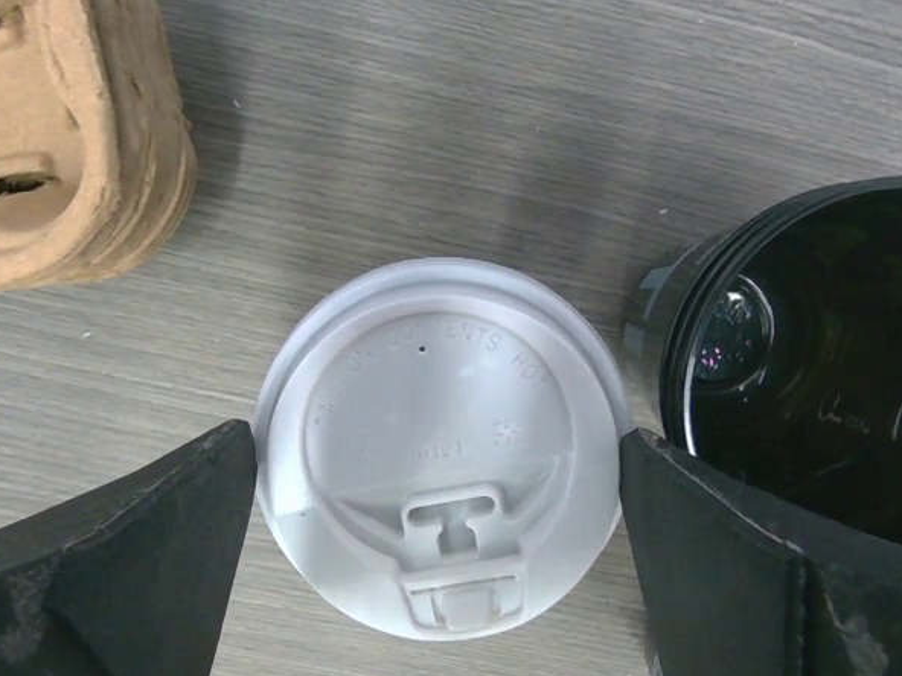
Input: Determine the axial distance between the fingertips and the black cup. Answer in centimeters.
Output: roughly 4.4 cm
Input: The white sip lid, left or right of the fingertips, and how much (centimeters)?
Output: right 0.2 cm
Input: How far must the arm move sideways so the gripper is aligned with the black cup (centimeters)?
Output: right 12.3 cm
